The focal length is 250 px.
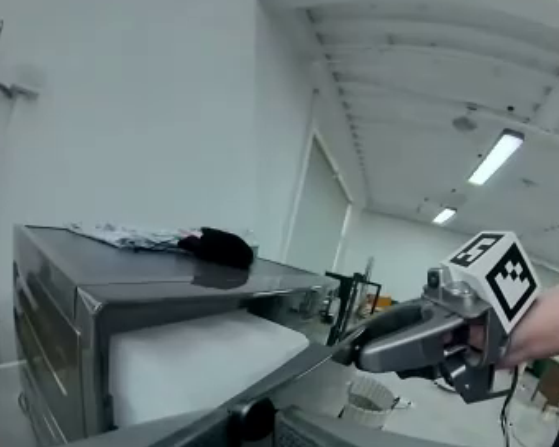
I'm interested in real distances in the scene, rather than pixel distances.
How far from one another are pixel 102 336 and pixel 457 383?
1.058ft

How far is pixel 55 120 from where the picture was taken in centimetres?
60.3

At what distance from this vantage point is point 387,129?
3366mm

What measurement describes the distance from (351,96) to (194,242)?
3058 millimetres

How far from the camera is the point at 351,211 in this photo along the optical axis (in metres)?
6.223

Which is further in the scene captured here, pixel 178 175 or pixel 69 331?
pixel 178 175

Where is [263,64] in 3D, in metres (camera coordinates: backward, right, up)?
(-1.652, -0.085, 1.092)

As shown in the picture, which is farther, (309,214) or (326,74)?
(309,214)

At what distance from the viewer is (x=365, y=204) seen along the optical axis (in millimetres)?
6468

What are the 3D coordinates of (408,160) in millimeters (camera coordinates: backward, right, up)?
(-4025, 2105, 1099)

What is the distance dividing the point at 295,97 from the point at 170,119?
56.96 inches

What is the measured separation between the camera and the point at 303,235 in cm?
343.7

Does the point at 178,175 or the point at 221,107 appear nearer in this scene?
the point at 178,175

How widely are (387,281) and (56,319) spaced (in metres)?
6.739

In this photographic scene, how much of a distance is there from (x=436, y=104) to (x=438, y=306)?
3.098 metres

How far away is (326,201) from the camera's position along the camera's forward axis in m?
4.242

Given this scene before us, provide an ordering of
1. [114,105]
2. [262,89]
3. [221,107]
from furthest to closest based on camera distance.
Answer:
1. [262,89]
2. [221,107]
3. [114,105]

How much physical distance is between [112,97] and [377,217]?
253.71 inches

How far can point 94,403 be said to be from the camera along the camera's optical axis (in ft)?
0.381

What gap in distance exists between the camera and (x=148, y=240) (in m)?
0.401

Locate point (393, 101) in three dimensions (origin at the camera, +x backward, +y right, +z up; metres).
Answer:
(-2.743, 1.286, 1.425)

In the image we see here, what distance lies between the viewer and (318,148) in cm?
345.8

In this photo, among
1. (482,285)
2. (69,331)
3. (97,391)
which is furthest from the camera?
(482,285)
